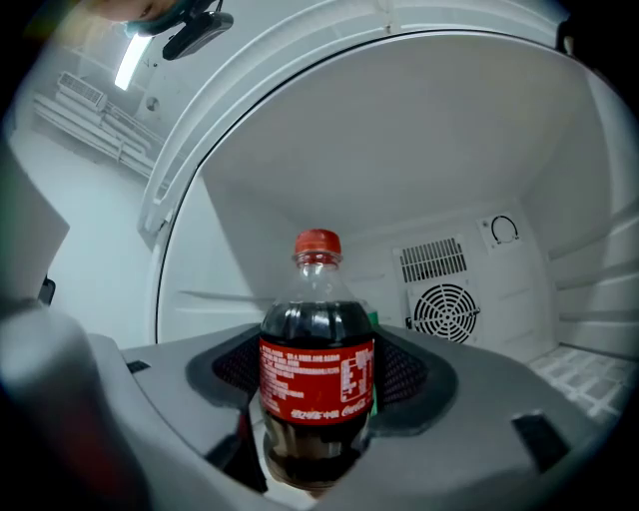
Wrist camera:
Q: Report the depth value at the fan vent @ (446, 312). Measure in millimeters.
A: around 142 mm
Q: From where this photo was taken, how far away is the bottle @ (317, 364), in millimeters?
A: around 52 mm
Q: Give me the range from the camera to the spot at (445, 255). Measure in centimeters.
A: around 16.5 cm
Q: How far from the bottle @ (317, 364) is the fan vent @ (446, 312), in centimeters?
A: around 17.9 cm
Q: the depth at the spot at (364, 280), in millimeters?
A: around 211 mm
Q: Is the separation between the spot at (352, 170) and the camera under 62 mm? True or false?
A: false
